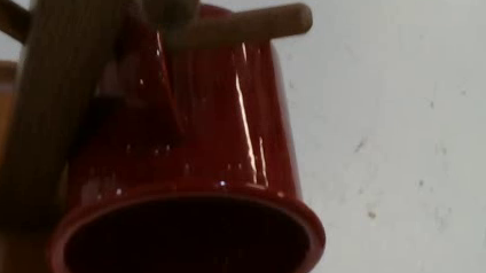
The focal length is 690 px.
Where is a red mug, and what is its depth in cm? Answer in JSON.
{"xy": [188, 211], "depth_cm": 31.1}
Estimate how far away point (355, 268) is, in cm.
38.5
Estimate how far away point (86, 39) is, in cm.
19.2
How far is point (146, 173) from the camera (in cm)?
22.0
